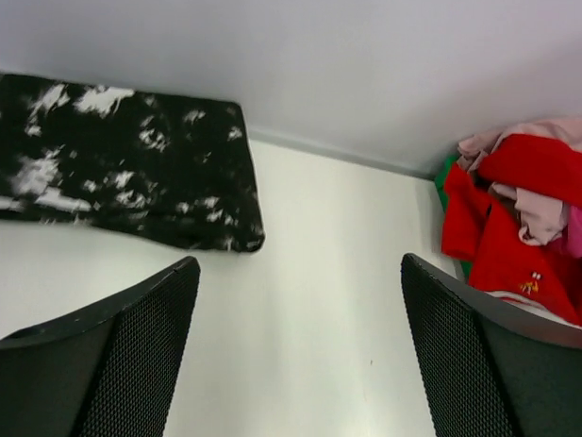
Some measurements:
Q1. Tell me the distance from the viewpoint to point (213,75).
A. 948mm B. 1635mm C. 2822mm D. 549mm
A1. D.

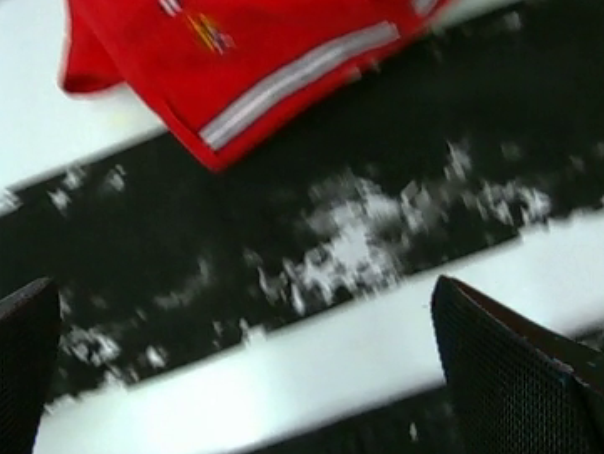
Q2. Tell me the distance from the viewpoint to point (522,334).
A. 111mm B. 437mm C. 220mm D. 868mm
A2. A.

